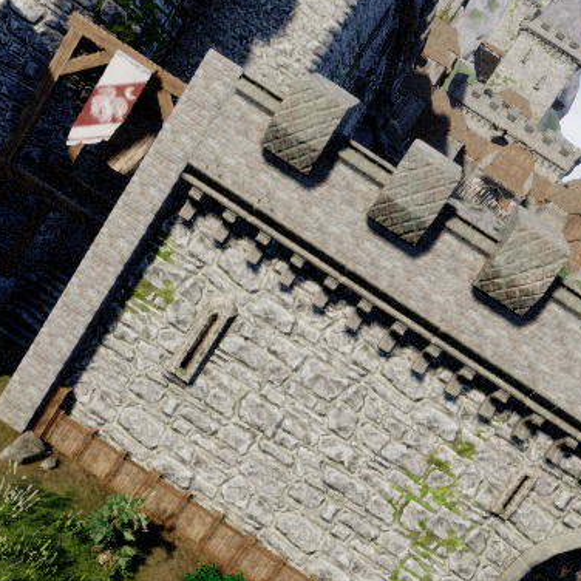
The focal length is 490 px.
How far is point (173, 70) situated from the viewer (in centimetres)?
1837

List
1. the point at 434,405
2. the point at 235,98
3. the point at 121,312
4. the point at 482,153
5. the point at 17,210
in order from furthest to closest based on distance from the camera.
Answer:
the point at 482,153
the point at 17,210
the point at 121,312
the point at 434,405
the point at 235,98

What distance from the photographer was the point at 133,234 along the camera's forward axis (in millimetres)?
12506

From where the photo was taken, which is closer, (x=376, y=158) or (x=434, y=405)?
(x=376, y=158)

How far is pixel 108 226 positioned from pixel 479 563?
41.8 feet

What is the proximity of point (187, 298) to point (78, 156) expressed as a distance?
278 inches

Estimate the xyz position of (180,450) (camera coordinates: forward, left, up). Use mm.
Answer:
(13597, 2869, -4189)

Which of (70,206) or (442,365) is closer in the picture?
(442,365)

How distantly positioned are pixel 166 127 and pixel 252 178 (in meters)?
2.44

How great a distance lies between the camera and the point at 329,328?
1262cm

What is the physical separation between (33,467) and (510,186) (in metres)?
54.1

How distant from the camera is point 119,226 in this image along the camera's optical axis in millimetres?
12532

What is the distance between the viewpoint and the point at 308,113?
11034 mm

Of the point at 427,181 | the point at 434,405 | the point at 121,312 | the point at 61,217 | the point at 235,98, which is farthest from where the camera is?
the point at 61,217

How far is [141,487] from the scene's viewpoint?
13604 mm

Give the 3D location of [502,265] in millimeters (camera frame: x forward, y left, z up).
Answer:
(10839, -4828, 586)

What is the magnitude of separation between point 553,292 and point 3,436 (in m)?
13.9

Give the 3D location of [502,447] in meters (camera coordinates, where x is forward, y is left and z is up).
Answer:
(12.34, -5.40, -3.95)

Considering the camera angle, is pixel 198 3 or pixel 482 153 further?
pixel 482 153

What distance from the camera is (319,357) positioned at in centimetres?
1276

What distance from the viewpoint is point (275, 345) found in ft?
42.3

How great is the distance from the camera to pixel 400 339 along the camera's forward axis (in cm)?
1240

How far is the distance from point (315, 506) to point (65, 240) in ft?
44.2
